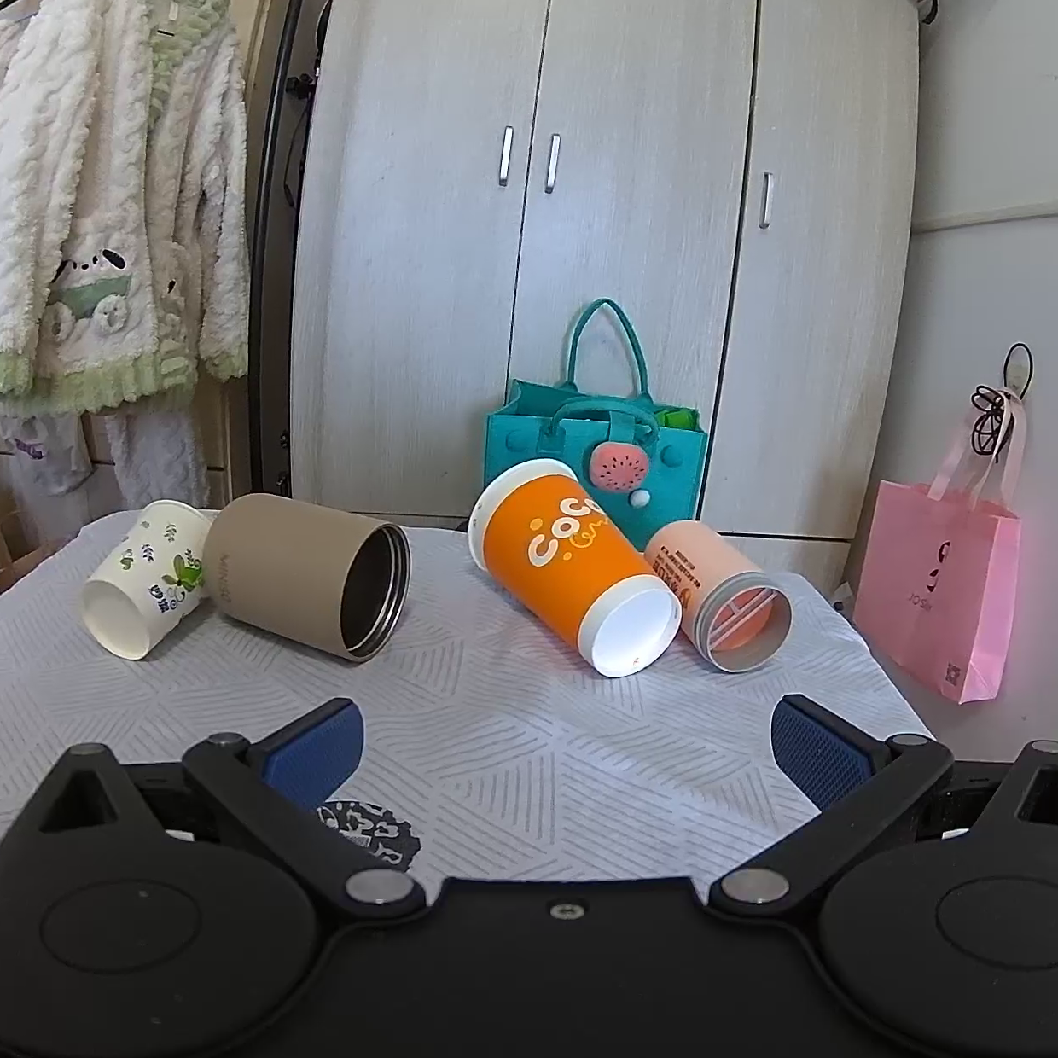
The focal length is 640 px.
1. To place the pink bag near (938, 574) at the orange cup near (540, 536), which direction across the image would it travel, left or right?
left
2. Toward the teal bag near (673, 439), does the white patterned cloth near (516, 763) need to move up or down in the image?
up
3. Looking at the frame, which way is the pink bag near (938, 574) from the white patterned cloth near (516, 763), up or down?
up
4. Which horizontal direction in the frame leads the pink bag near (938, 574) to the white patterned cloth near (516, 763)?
left
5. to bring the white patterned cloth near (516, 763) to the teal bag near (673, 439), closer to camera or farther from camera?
farther
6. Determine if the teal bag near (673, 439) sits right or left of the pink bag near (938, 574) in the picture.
left
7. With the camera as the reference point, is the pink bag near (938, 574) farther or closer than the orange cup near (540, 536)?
farther
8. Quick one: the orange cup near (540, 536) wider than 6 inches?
no
